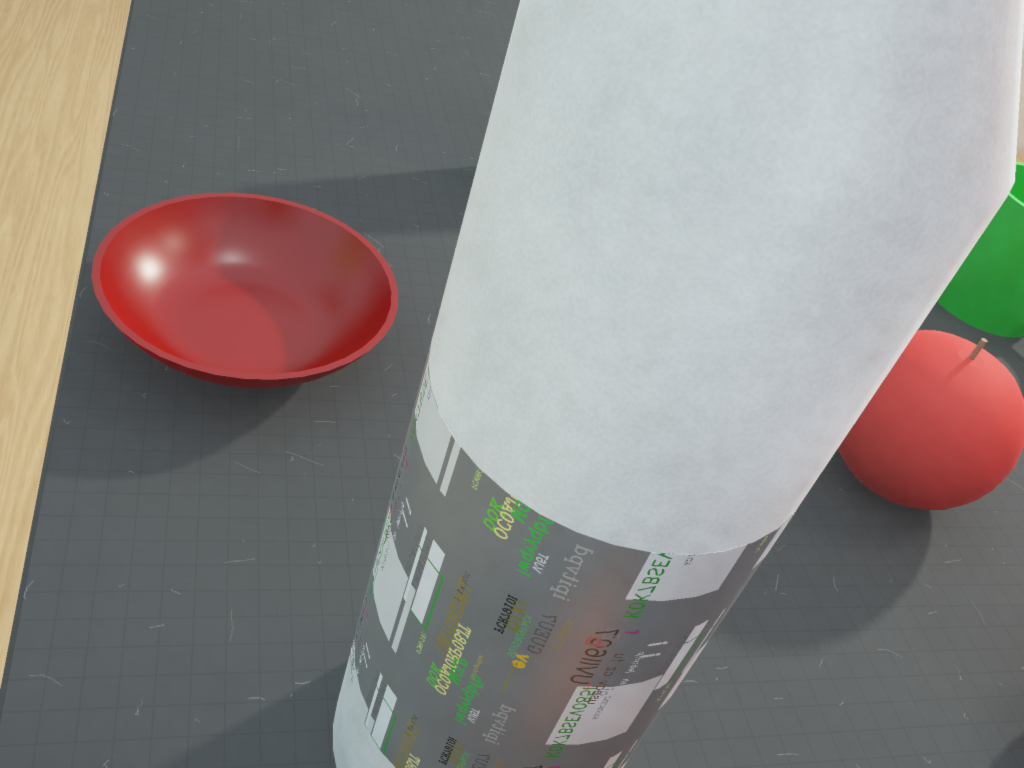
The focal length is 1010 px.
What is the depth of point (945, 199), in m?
0.146
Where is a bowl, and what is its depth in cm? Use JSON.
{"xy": [244, 289], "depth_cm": 44.9}
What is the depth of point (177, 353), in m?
0.407
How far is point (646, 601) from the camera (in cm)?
20.2
